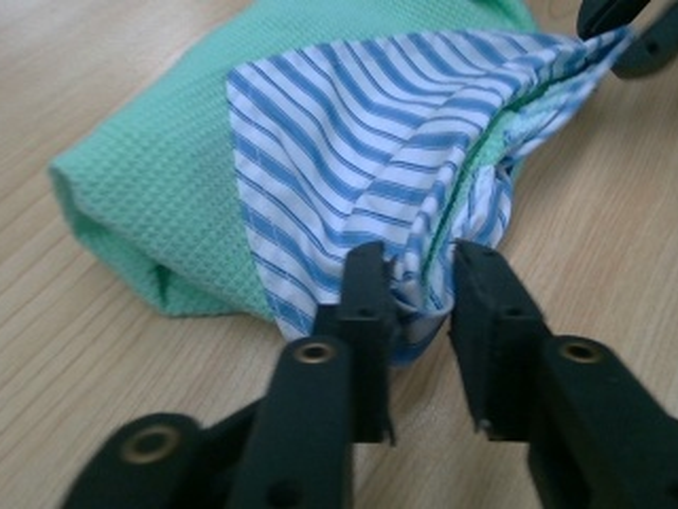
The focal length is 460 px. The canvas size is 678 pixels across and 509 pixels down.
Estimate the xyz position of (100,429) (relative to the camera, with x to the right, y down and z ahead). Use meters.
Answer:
(-0.061, 0.045, 0.123)

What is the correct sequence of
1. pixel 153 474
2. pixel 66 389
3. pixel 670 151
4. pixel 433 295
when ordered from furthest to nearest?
pixel 670 151
pixel 66 389
pixel 433 295
pixel 153 474

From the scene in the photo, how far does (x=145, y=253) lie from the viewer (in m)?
0.11

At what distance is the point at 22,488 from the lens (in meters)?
0.12

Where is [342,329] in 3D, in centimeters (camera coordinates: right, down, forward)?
(0.1, 1.2, 7.5)

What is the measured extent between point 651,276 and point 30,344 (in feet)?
0.60

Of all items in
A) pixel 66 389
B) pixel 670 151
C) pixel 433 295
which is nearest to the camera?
pixel 433 295

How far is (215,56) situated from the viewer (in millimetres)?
147

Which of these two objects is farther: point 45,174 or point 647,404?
point 45,174

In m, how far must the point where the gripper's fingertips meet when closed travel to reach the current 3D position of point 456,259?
0.02

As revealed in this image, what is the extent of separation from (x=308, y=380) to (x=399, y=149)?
85mm

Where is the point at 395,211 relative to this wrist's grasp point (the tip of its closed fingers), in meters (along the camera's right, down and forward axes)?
(-0.004, -0.018, 0.000)

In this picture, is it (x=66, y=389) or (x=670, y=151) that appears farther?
(x=670, y=151)

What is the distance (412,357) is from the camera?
11.5 centimetres

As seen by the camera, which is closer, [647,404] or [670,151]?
[647,404]

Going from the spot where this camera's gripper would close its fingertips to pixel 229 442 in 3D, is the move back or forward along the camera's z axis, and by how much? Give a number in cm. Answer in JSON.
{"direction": "back", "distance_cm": 4.8}

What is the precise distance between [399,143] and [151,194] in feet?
0.23

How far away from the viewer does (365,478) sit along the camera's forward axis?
0.369 feet

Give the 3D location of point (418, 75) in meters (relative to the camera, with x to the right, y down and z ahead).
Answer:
(0.028, -0.062, 0.157)

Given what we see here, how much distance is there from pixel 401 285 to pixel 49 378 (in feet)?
0.34

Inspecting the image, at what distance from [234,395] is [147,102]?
0.08 meters

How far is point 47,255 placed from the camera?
0.15 m

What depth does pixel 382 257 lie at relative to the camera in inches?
3.75

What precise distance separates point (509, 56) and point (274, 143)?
9.3 centimetres

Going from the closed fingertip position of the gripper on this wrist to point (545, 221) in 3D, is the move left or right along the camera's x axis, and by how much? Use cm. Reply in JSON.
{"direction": "right", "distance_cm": 4.9}

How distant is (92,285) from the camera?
14.5 centimetres

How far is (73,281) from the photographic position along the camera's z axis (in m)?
0.15
